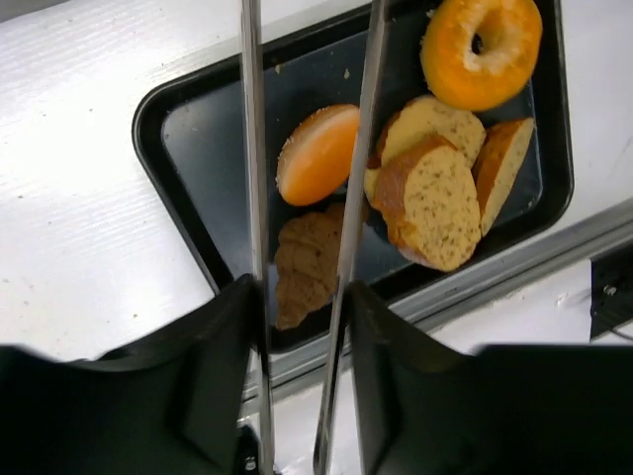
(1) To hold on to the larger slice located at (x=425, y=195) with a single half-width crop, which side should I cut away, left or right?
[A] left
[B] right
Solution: [A]
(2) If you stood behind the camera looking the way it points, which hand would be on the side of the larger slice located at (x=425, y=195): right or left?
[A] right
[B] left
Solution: [A]
